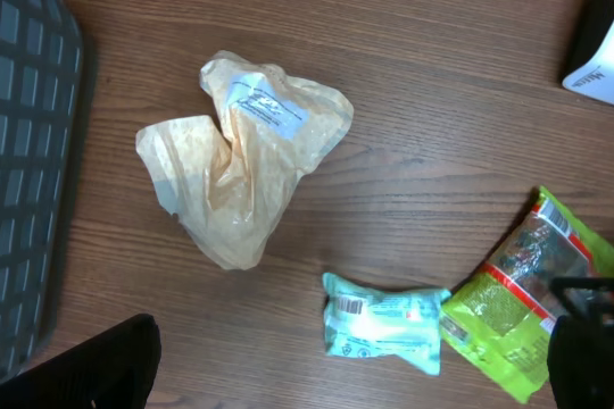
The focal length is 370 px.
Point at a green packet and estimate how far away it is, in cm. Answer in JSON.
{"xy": [503, 310], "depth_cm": 36.2}
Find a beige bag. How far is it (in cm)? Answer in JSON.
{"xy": [225, 176], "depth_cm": 30.3}
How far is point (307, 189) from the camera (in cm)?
37.0
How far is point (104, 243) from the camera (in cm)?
36.2
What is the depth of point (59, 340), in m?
0.367
